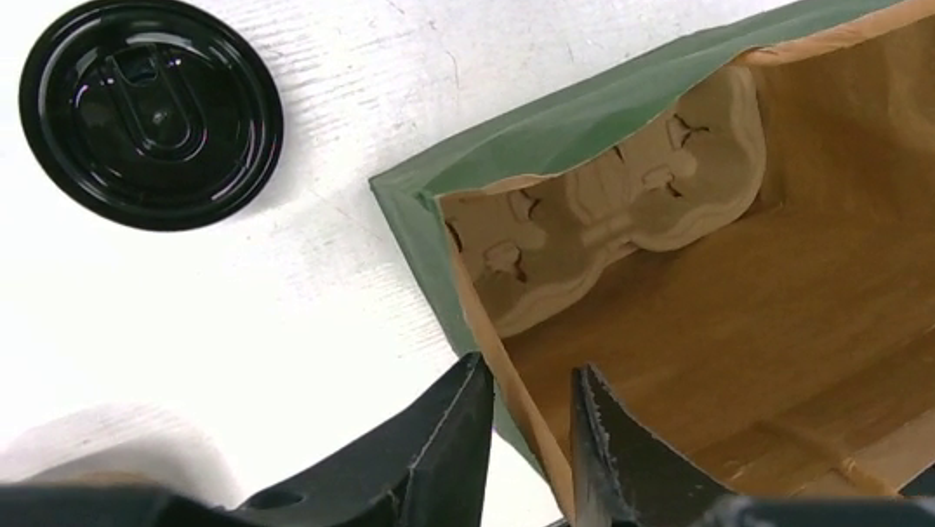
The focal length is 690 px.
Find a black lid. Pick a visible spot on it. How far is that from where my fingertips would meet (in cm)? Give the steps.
Where the fingertips would meet: at (529, 373), depth ≈ 14.9 cm
Black lid: at (148, 105), depth ≈ 27.3 cm
Ahead = object depth - fingertip depth = 27.3 - 14.9 = 12.4 cm
Right of the fingertips ≈ -15.8 cm
Down from the fingertips ≈ -9.4 cm
Total distance = sqrt(ahead^2 + right^2 + down^2) = sqrt(12.4^2 + (-15.8)^2 + (-9.4)^2) = 22.2 cm
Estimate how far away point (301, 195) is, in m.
0.362
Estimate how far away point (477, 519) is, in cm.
12.5
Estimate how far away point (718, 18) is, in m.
0.418
